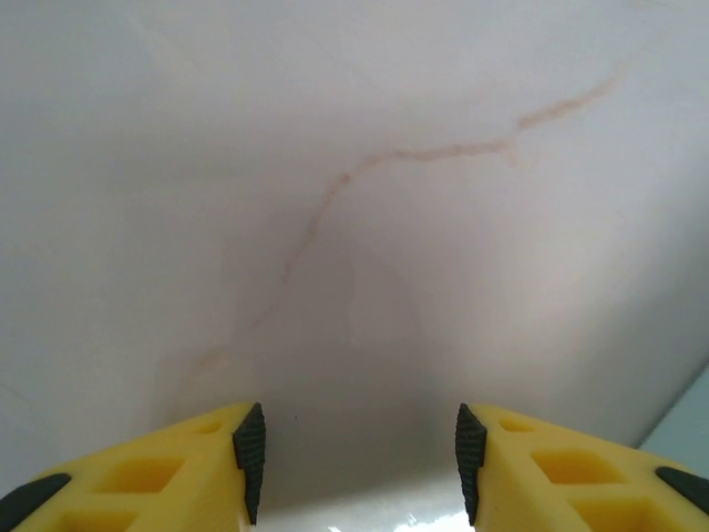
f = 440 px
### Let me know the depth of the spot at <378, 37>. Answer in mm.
98 millimetres

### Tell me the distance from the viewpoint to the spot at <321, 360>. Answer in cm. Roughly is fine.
10 centimetres

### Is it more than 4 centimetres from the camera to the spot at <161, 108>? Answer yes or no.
Yes

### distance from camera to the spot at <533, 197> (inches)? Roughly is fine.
4 inches

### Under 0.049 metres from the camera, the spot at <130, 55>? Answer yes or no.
No

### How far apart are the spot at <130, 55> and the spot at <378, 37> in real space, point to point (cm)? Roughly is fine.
5 centimetres

